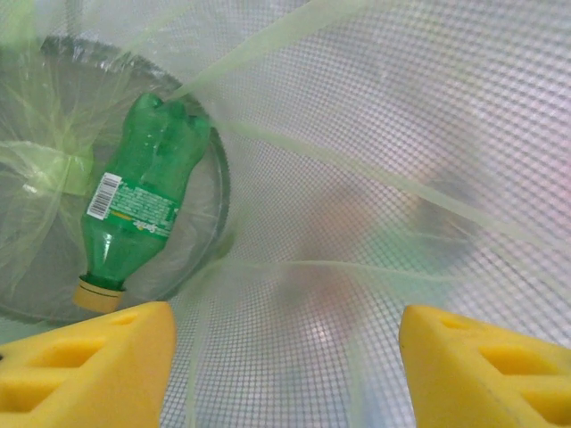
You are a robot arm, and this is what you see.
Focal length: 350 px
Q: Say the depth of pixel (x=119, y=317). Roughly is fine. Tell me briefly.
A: Its depth is about 0.08 metres.
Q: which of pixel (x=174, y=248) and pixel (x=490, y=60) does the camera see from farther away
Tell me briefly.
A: Probably pixel (x=174, y=248).
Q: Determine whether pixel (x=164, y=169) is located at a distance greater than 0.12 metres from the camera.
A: Yes
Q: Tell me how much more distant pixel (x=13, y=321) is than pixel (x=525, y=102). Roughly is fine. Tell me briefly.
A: 0.14 metres more distance.
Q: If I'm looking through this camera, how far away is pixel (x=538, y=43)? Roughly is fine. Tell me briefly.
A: The camera is 0.10 metres from pixel (x=538, y=43).
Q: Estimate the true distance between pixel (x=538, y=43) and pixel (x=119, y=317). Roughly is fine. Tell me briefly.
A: It comes to 0.14 metres.
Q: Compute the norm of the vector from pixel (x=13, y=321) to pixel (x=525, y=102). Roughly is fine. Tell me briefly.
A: About 0.32 metres apart.
